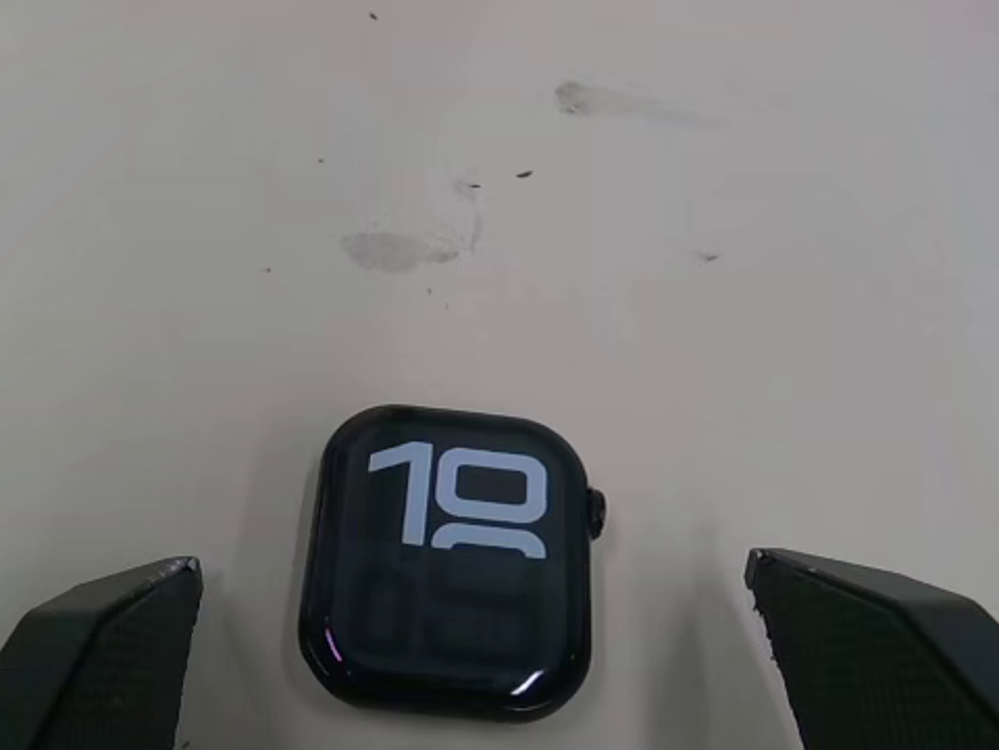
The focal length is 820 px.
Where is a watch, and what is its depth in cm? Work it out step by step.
Pixel: (442, 563)
Endpoints: (436, 712), (468, 414)
Apparent size = sqrt((468 - 436)**2 + (712 - 414)**2) = 300 px
Physical size ~ 4.0 cm
Distance = focal length * physical size / apparent size = 820 * 4.0 / 300 = 10.9 cm
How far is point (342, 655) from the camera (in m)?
0.095
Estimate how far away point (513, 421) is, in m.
0.112
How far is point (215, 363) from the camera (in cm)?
12.2
